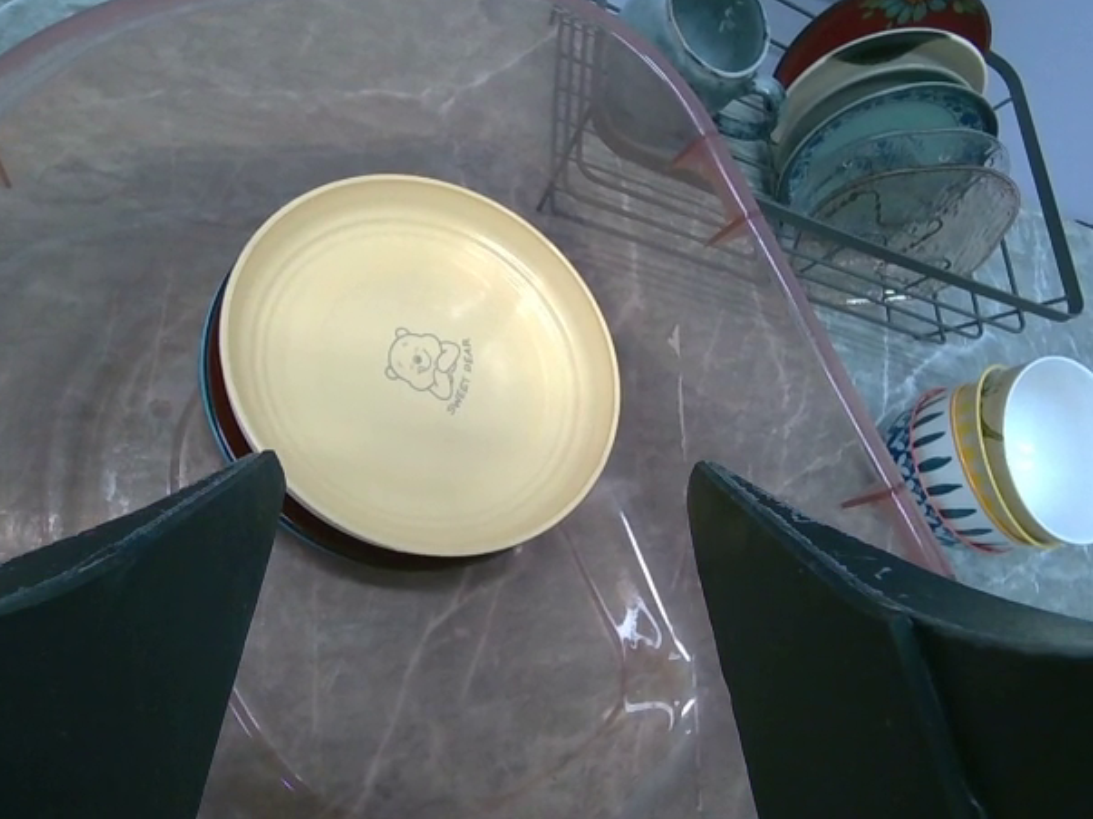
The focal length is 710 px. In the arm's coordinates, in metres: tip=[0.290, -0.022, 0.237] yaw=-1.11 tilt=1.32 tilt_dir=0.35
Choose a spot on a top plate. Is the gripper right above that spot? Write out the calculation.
Top plate: at (417, 350)
Where the gripper would land: (306, 600)
Offset right in the picture ≈ 0.034 m
Offset up in the picture ≈ 0.120 m
Picture right, in the arm's axes = (cos(yaw), sin(yaw)) = (cos(-1.11), sin(-1.11)) = (0.445, -0.896)
Picture up, in the arm's axes = (-sin(yaw), cos(yaw)) = (0.896, 0.445)
Move = offset right × picture right + offset up × picture up = 0.034 × (0.445, -0.896) + 0.120 × (0.896, 0.445) = (0.123, 0.023) m
New position = tip + move = (0.290, -0.022) + (0.123, 0.023) = (0.413, 0.001) m
Distance to move = √(0.123² + 0.023²) = 0.125 m
Lined up (within 0.02 m)? 0.125 ≥ 0.02, so no
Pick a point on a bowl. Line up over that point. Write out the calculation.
Bowl: at (1039, 403)
Where the gripper would land: (306, 600)
Offset right in the picture ≈ 0.408 m
Offset up in the picture ≈ 0.130 m
Picture right, in the arm's axes = (cos(yaw), sin(yaw)) = (cos(-1.11), sin(-1.11)) = (0.445, -0.896)
Picture up, in the arm's axes = (-sin(yaw), cos(yaw)) = (0.896, 0.445)
Move = offset right × picture right + offset up × picture up = 0.408 × (0.445, -0.896) + 0.130 × (0.896, 0.445) = (0.298, -0.308) m
New position = tip + move = (0.290, -0.022) + (0.298, -0.308) = (0.588, -0.330) m
Distance to move = √(0.298² + (-0.308)²) = 0.429 m
Lined up already (within 0.02 m)? 0.429 ≥ 0.02, so no
